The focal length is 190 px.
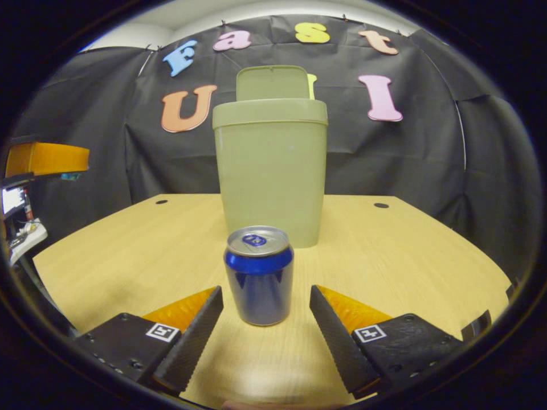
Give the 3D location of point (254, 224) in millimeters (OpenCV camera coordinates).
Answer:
(-35, 42, 337)

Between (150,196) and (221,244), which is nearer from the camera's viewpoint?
(221,244)

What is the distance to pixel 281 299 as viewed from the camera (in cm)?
15.4

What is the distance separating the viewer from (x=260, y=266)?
0.449 ft

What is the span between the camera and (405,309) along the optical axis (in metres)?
0.147

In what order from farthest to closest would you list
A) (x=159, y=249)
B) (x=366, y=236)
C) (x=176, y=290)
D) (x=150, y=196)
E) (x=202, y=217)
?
(x=150, y=196) > (x=202, y=217) > (x=366, y=236) > (x=159, y=249) > (x=176, y=290)

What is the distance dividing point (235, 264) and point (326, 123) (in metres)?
0.277

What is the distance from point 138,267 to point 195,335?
0.870ft

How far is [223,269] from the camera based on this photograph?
10.46 inches

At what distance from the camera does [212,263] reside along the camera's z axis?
28.0cm

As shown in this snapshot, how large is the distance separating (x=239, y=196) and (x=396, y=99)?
838mm

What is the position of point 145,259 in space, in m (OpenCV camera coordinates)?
(-0.249, 0.119, 0.270)

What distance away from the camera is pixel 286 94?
395 millimetres

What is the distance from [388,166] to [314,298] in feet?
2.516

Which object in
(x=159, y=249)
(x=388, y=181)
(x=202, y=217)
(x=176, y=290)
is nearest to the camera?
(x=176, y=290)

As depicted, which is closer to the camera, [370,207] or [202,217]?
[202,217]

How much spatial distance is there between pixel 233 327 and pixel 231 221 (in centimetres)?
22.5

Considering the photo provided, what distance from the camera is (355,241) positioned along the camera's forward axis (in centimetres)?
34.2

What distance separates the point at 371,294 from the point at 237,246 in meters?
0.199

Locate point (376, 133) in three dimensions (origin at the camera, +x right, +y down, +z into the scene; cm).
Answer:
(44.3, -35.1, 62.7)

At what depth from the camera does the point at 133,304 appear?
0.155 meters

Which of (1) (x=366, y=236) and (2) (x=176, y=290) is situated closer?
(2) (x=176, y=290)

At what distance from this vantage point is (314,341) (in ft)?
0.436
